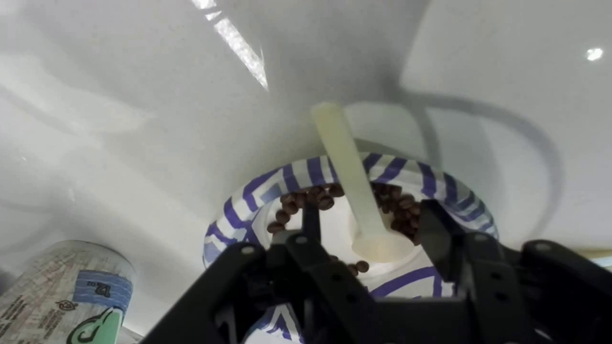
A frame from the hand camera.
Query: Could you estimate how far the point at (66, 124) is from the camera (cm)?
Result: About 16.8 centimetres
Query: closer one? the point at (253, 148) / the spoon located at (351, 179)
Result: The spoon located at (351, 179)
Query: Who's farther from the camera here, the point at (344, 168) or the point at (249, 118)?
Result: The point at (249, 118)
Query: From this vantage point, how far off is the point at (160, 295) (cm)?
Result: About 25.6 centimetres
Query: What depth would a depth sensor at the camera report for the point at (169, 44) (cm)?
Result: About 14.4 centimetres
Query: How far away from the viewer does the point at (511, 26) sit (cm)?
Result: About 13.9 centimetres
